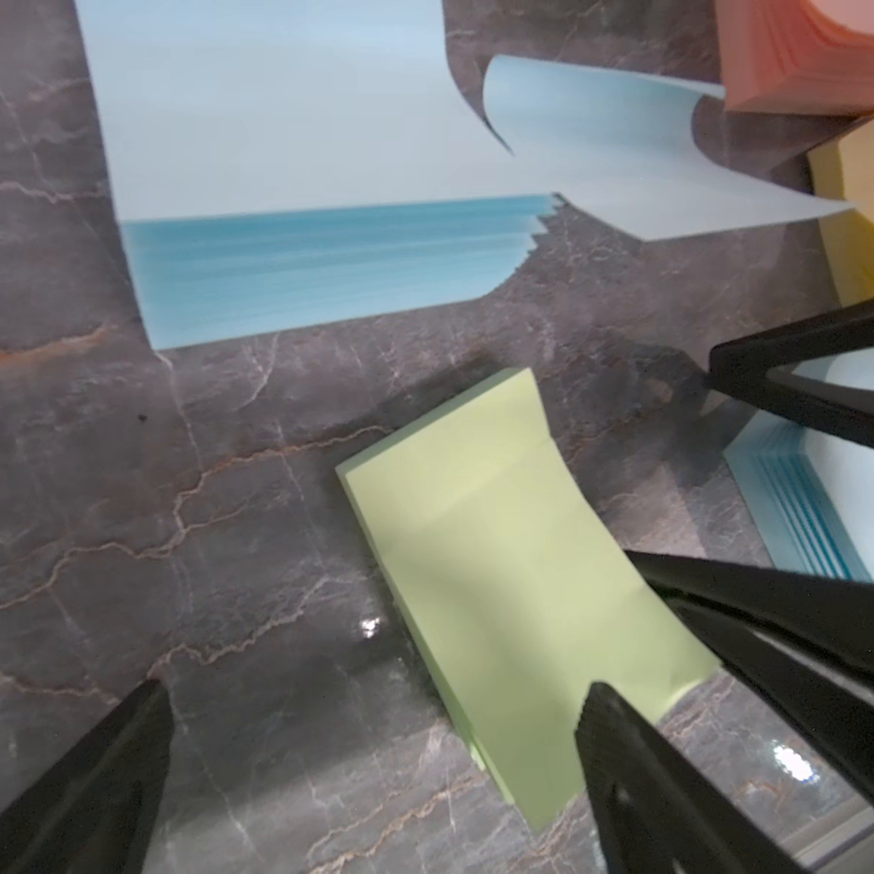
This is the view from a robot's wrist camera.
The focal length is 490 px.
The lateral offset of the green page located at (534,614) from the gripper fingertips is 4 centimeters to the right.
